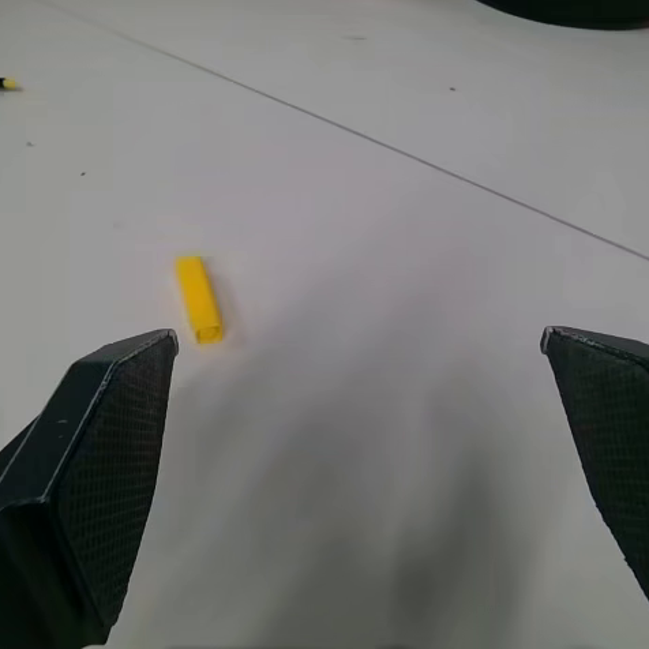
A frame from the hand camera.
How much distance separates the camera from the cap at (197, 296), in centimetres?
Close to 17cm.
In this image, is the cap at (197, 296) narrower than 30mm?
Yes.
